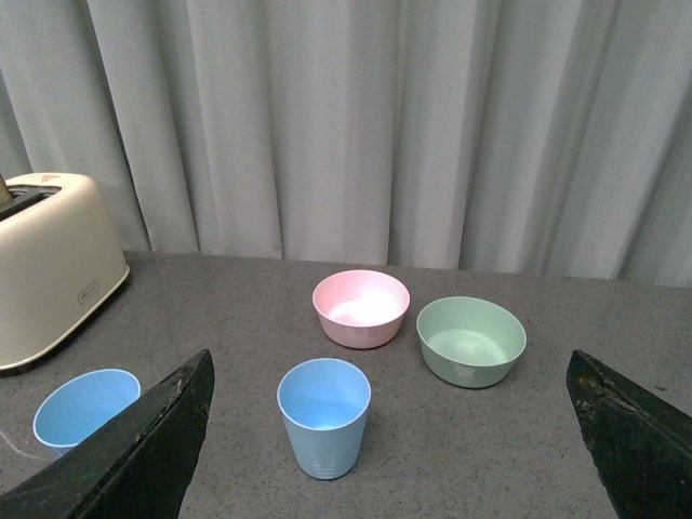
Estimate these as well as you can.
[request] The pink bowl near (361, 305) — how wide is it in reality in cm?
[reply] 11.3 centimeters
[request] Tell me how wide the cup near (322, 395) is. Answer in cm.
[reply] 7.3 centimeters
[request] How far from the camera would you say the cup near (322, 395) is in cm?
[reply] 40.1 centimeters
